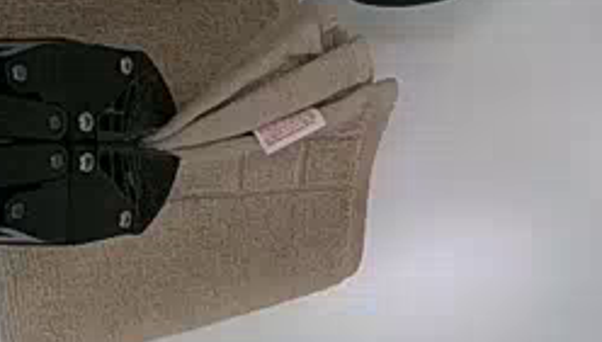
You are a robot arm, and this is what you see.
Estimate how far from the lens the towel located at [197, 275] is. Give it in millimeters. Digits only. 292
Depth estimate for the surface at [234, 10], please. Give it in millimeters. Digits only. 275
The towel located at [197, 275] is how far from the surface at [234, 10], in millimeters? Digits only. 142
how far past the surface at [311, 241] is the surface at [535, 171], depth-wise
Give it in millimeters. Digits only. 92
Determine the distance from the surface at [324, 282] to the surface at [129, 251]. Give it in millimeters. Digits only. 117
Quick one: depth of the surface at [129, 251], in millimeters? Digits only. 272
